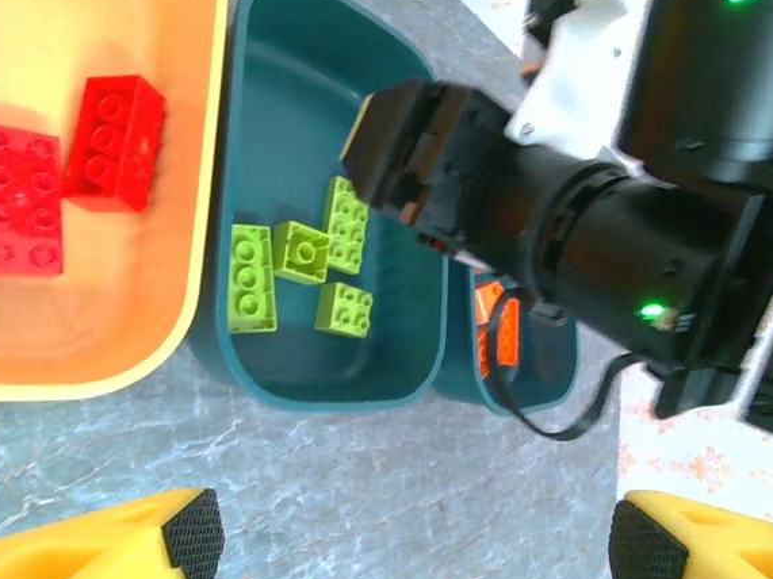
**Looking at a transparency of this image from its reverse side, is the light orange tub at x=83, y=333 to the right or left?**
right

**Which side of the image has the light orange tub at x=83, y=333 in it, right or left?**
left

